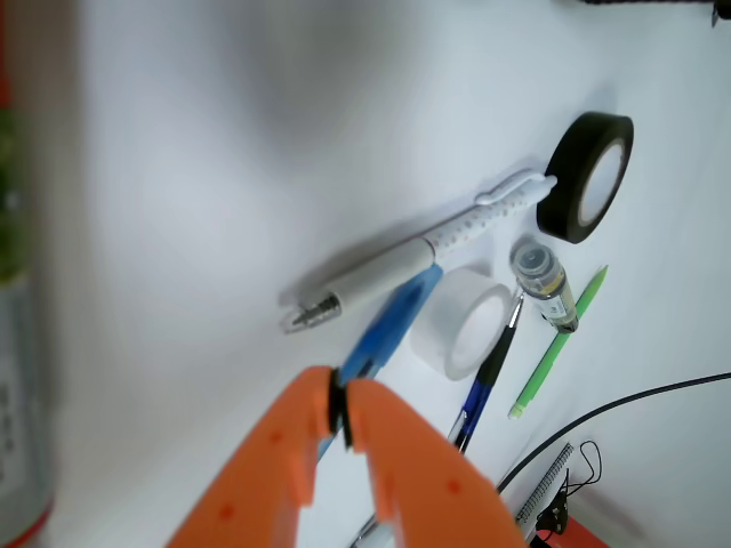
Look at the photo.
* **further back: point x=426, y=97 or point x=607, y=104:** Point x=607, y=104
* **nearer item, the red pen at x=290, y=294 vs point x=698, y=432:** Not in the image
* **green pen visible:** Yep
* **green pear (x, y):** Green pear not found
* **spiral notebook position in the image:** x=547, y=490
